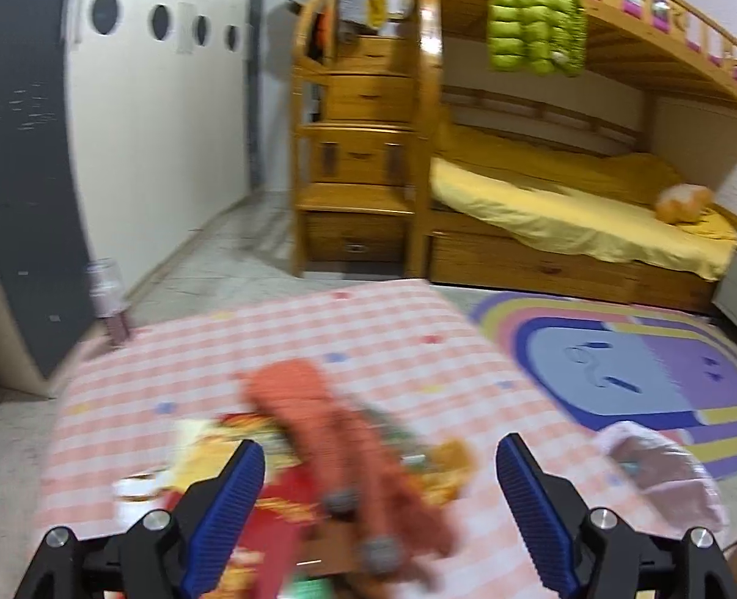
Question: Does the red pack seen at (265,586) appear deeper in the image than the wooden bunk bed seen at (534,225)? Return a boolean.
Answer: False

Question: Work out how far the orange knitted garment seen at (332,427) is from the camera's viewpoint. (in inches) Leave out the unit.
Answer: 7.8

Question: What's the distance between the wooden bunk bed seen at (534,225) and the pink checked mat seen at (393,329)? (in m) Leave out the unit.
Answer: 1.056

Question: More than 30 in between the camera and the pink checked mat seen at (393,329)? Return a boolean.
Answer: False

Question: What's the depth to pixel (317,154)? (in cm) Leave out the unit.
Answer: 152.2

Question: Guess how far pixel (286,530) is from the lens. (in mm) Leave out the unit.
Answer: 150

